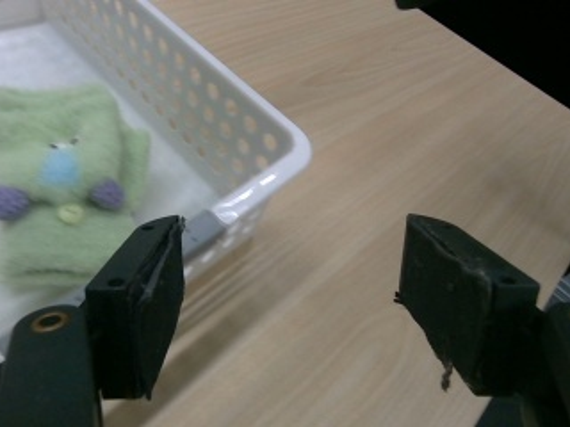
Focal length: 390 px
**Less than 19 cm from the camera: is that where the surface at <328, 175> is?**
No.

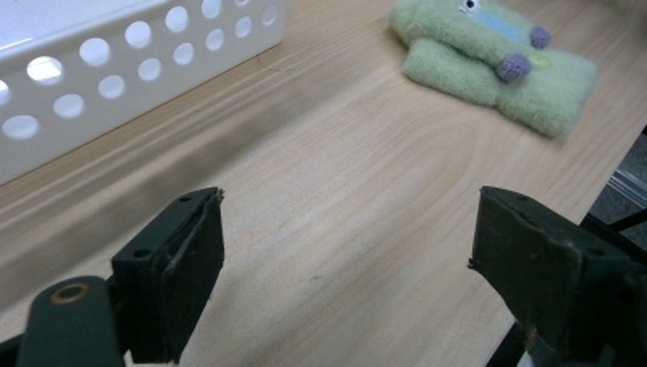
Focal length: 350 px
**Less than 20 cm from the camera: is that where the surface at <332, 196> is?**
Yes.

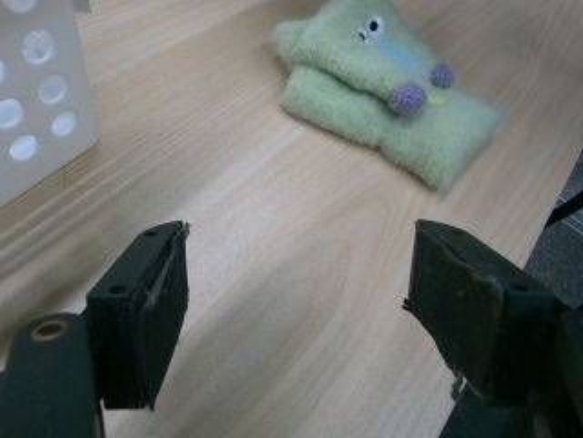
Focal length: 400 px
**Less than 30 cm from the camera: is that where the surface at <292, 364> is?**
Yes.

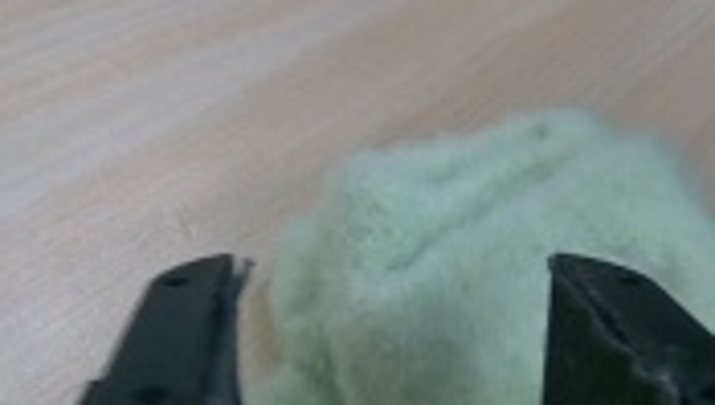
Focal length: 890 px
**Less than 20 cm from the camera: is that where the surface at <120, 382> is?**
Yes.

